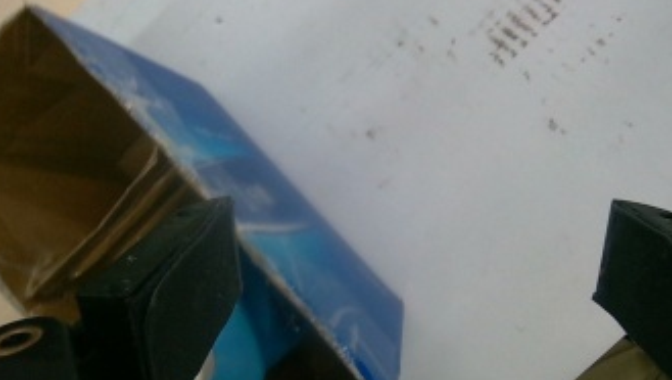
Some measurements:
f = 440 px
* **depth to the bottle near [231, 372] (cm):** 19.9
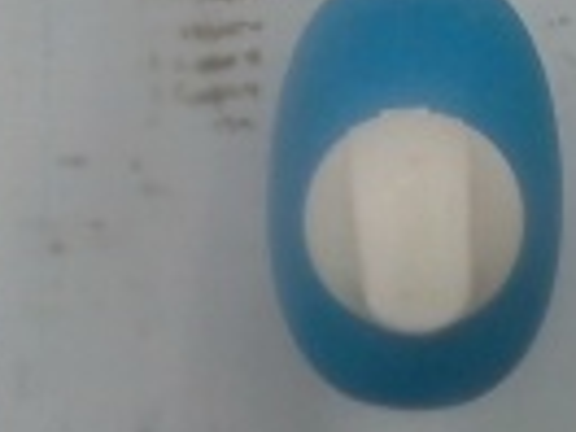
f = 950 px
* **depth to the bottle near [416, 220] (cm):** 13.4
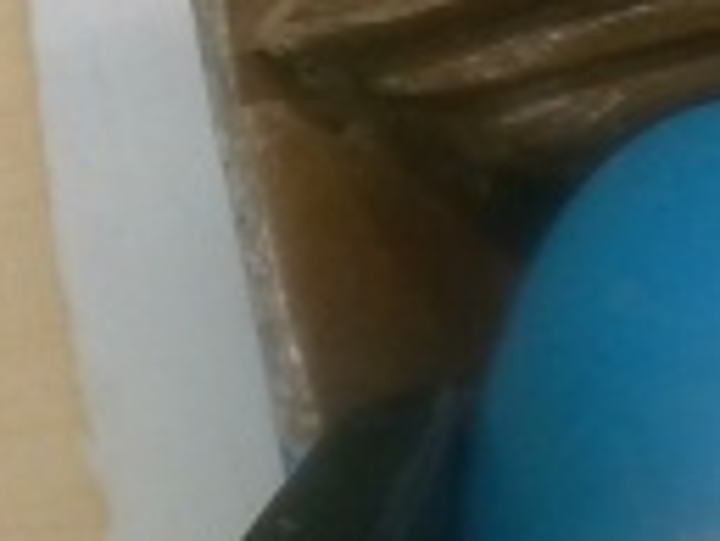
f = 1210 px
* **depth to the spot at [399, 376] (cm):** 14.3
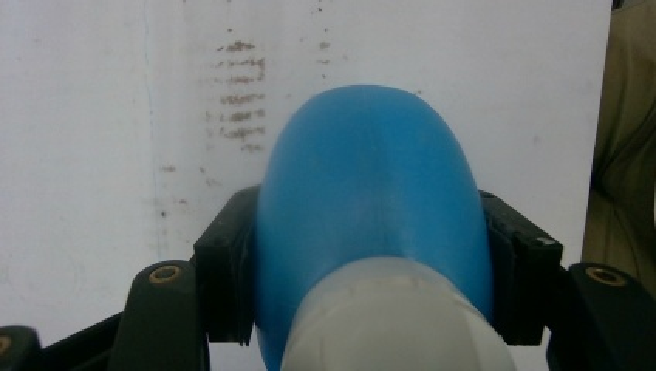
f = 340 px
* **depth to the spot at [201, 279] (cm):** 7.1
